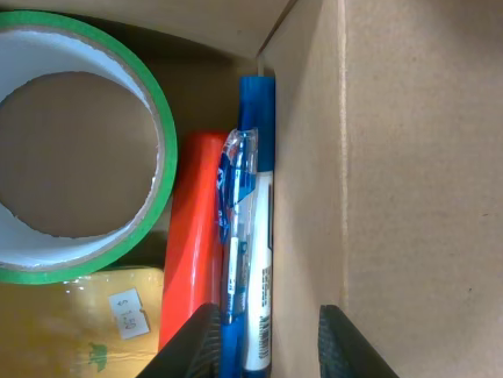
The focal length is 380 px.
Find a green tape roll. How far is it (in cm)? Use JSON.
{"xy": [40, 31], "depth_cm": 12.3}
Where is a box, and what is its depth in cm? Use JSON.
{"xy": [461, 200], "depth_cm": 10.4}
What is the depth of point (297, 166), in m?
0.130
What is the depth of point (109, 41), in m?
0.128
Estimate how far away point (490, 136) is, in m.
0.105
